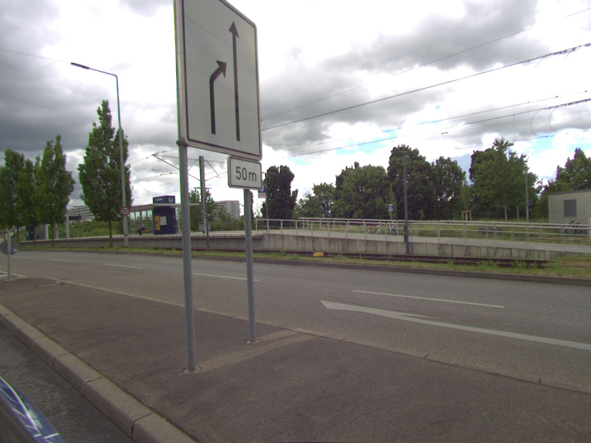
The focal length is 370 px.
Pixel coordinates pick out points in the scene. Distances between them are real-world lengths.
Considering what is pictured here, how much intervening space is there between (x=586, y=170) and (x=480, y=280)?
1609 inches

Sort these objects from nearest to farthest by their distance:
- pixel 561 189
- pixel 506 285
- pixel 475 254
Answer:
1. pixel 506 285
2. pixel 475 254
3. pixel 561 189

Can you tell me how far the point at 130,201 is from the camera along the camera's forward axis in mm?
27449

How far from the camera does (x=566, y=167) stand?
40548 millimetres

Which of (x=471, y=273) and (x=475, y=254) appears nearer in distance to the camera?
(x=471, y=273)

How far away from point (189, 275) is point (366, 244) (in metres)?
10.4

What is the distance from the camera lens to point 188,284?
32.2 ft

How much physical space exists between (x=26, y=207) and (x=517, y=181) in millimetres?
43385

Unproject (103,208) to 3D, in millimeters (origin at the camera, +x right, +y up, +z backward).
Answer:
(-13056, 848, -25788)

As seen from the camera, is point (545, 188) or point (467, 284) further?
point (545, 188)

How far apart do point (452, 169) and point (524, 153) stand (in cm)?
1771

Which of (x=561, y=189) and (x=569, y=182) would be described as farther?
(x=569, y=182)

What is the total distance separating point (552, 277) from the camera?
27.6ft

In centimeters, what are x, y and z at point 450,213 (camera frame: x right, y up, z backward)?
(1977, 100, -4601)

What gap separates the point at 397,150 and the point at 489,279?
1500 inches

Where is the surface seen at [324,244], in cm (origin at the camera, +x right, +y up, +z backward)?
(170, -128, -2108)

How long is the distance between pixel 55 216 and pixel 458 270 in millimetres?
35168

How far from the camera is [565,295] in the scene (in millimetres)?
6813

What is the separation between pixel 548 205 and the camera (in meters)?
33.6

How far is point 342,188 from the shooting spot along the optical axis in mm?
44923

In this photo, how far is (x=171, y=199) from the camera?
35261 mm

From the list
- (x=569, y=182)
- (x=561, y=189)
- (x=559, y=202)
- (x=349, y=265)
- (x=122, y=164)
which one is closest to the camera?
(x=349, y=265)

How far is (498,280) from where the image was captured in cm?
892
